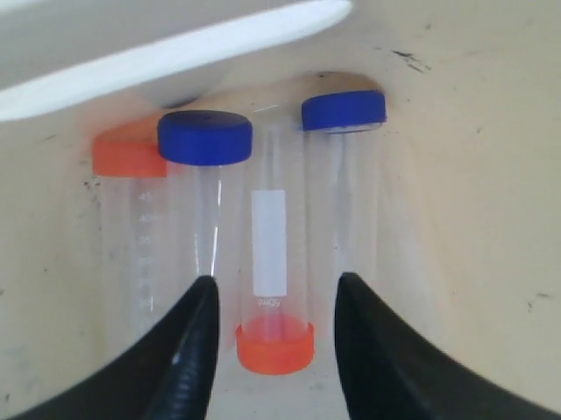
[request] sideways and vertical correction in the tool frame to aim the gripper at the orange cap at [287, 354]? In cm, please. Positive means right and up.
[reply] (0.4, -5.7)
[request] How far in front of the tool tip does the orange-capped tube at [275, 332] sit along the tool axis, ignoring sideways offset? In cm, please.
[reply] 5.5
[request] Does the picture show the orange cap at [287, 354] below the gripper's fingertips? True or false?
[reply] True.
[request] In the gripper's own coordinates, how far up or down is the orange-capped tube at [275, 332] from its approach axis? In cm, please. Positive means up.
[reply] -5.2
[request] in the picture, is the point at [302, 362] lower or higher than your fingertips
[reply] Lower.
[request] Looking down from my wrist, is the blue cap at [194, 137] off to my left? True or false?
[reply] True.
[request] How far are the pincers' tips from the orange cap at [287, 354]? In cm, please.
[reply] 7.3
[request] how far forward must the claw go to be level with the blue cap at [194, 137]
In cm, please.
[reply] 4.5
